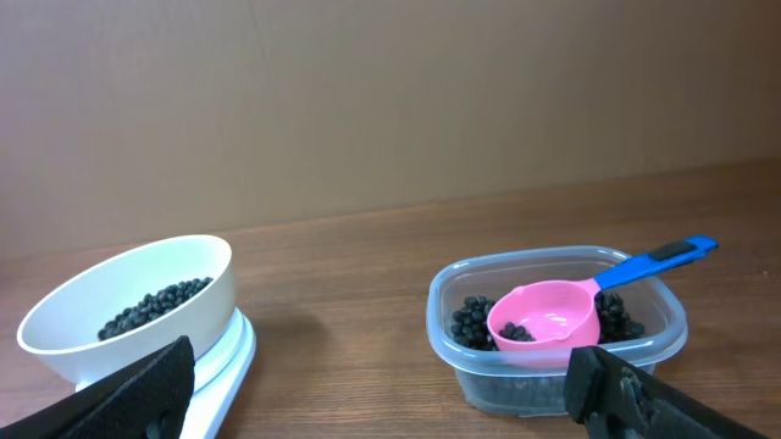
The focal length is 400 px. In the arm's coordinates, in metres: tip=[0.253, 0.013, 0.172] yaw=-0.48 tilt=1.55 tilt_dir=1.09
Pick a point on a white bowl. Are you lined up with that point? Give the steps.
White bowl: at (64, 322)
Going straight down, the gripper lands: below the image
Gap right in the image ~ -0.307 m
Gap up in the image ~ 0.200 m
Image right, in the arm's axes = (cos(yaw), sin(yaw)) = (cos(-0.48), sin(-0.48)) = (0.887, -0.462)
Image up, in the arm's axes = (-sin(yaw), cos(yaw)) = (0.462, 0.887)
Move = gap right * image right + gap up * image up = -0.307 * (0.887, -0.462) + 0.200 * (0.462, 0.887) = (-0.180, 0.319) m
New position = tip + move = (0.253, 0.013) + (-0.180, 0.319) = (0.073, 0.332) m
Length of the move = sqrt((-0.180)**2 + 0.319**2) = 0.366 m
Lined up (within 0.02 m)? 0.366 >= 0.02, so no
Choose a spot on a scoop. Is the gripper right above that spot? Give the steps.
Scoop: at (549, 305)
Going straight down, the gripper lands: below the image
Gap right in the image ~ 0.098 m
Gap up in the image ~ 0.163 m
Image right, in the arm's axes = (cos(yaw), sin(yaw)) = (cos(-0.48), sin(-0.48)) = (0.887, -0.462)
Image up, in the arm's axes = (-sin(yaw), cos(yaw)) = (0.462, 0.887)
Move = gap right * image right + gap up * image up = 0.098 * (0.887, -0.462) + 0.163 * (0.462, 0.887) = (0.162, 0.099) m
New position = tip + move = (0.253, 0.013) + (0.162, 0.099) = (0.415, 0.112) m
Length of the move = sqrt(0.162**2 + 0.099**2) = 0.190 m
Lined up (within 0.02 m)? 0.190 >= 0.02, so no
